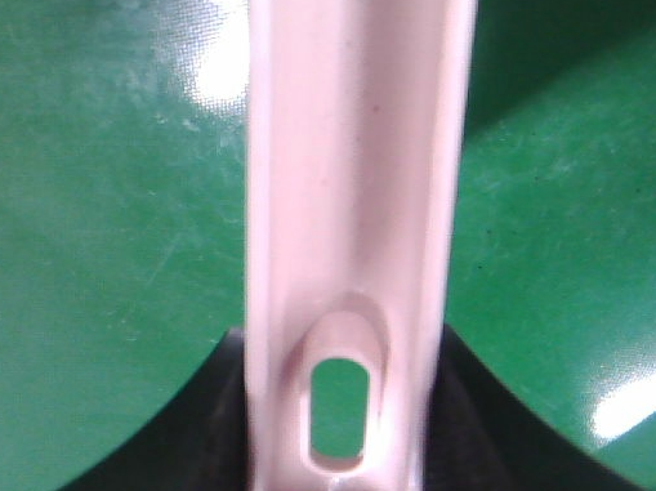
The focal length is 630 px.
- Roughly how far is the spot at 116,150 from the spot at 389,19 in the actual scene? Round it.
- Close to 11 centimetres.
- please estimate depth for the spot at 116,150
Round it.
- 19 centimetres or so.
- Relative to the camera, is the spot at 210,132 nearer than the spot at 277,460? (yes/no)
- no
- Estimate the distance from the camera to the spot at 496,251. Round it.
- The depth is 20 centimetres.
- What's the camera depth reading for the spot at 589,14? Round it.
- 15 centimetres.
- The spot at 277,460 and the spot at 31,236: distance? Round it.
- approx 17 centimetres
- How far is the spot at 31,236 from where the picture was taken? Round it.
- Estimated at 22 centimetres.
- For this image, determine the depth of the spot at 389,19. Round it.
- Maybe 11 centimetres.
